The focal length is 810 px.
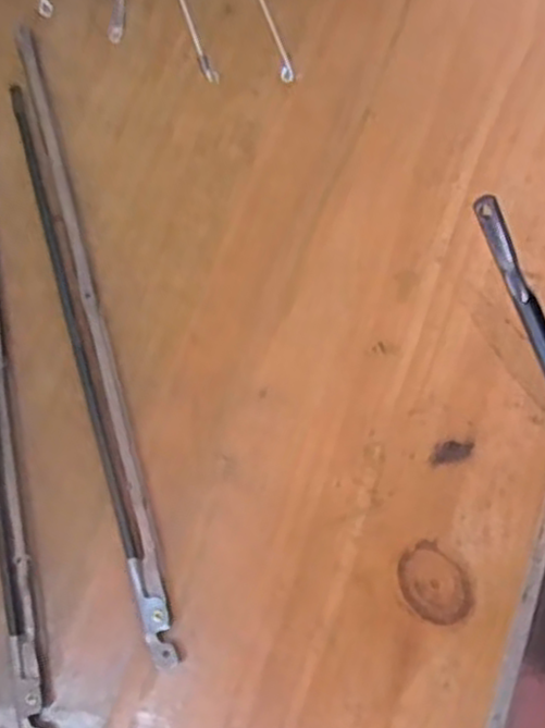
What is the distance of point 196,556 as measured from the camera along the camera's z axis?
203 millimetres

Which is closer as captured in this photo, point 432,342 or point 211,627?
point 211,627

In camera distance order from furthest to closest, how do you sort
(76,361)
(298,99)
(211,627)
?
(298,99) → (76,361) → (211,627)

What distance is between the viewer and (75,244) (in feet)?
0.75

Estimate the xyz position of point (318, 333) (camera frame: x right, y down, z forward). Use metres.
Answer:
(0.012, -0.008, 0.222)

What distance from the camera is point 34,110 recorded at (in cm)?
24.6

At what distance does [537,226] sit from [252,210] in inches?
3.18

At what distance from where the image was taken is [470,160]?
0.787ft

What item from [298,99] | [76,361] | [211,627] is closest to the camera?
[211,627]

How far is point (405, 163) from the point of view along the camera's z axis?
23.9cm

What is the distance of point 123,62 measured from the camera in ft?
0.83

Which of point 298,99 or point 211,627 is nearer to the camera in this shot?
point 211,627

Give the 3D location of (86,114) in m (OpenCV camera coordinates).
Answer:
(-0.055, -0.074, 0.247)

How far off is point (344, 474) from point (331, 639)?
4.2 cm

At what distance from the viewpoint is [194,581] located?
0.661 ft

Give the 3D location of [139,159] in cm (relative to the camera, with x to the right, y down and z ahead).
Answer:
(-3.9, -5.9, 24.1)

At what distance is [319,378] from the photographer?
0.22m

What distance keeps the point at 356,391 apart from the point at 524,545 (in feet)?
0.19

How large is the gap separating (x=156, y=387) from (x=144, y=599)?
2.16 inches

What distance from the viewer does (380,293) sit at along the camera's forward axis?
0.23 metres

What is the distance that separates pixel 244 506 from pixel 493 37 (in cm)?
16.1
